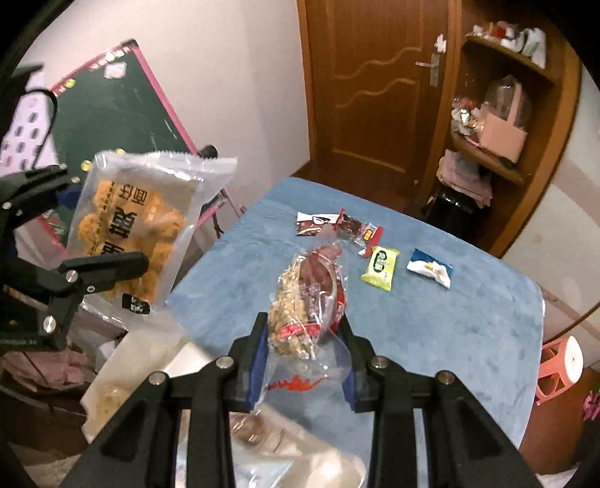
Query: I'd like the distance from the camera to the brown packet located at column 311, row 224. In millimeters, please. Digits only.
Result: 418
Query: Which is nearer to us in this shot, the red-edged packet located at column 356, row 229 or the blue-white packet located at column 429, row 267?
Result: blue-white packet
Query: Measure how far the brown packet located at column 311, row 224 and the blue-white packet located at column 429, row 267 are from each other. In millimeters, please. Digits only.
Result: 224
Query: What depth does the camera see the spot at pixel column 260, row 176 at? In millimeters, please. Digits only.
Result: 1322
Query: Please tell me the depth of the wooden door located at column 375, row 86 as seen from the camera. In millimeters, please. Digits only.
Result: 1006
